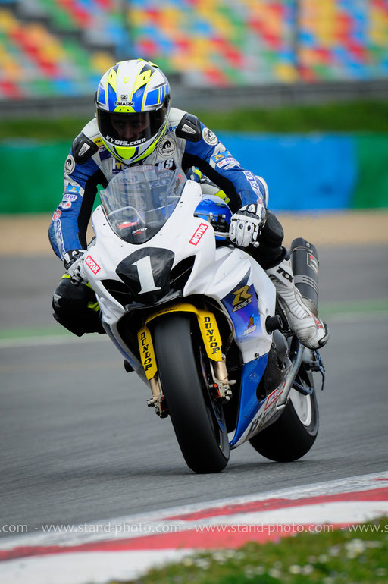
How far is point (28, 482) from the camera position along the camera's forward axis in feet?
32.0

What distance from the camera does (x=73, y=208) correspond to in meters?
10.0

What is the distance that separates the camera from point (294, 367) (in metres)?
10.4

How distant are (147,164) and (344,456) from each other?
205 centimetres

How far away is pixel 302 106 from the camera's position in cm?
6669

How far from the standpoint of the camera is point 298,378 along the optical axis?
11.0 m

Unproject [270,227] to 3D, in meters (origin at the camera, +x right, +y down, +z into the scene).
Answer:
(0.38, -0.32, 9.84)

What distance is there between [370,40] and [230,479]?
58356 mm

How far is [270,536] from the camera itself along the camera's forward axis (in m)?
6.50

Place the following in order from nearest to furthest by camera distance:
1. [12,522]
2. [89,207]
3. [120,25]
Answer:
[12,522]
[89,207]
[120,25]

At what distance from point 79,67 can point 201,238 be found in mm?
52933

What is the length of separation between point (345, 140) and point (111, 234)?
3655 centimetres

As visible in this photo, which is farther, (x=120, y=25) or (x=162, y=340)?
(x=120, y=25)

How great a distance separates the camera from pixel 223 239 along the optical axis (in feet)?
30.2

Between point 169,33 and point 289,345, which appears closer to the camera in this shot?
point 289,345

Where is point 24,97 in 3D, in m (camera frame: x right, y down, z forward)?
(-5.15, -5.91, 60.72)

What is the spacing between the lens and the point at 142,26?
6278 cm

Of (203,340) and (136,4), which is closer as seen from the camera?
(203,340)

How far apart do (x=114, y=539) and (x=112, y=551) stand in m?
0.29

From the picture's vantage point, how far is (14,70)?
59.8m

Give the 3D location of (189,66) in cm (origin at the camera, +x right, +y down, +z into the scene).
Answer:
(-13, -722, 6391)

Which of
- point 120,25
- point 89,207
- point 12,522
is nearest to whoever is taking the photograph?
point 12,522

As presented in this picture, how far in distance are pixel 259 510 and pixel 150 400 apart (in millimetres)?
1787
